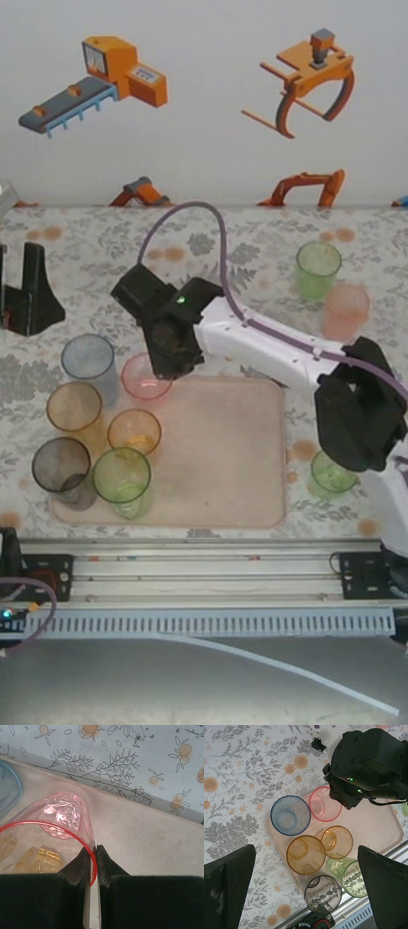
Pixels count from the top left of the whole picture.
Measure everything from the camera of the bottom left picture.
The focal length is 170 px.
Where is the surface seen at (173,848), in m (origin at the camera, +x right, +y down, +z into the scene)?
(0.098, 0.029, 0.233)

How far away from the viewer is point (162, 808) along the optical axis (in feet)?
0.688

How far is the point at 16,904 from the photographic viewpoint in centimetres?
3.1

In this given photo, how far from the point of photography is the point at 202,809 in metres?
0.210

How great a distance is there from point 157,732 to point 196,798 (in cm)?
9.0

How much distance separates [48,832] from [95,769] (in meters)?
0.101

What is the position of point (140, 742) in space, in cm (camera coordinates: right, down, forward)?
(4.1, -9.0, 17.7)

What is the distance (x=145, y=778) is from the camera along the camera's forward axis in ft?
0.636

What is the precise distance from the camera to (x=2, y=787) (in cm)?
16.1

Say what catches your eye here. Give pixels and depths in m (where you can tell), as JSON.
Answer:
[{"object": "tray", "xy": [150, 840], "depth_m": 0.227}, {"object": "pink glass", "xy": [61, 816]}]

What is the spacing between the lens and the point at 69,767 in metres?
0.190

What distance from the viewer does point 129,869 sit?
9.92 inches

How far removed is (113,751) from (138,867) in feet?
0.539

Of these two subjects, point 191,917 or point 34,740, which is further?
point 34,740

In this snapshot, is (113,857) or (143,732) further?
(113,857)

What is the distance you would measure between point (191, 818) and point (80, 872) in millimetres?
185

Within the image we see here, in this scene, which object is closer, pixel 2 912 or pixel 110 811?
pixel 2 912

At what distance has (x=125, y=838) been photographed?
0.228 meters
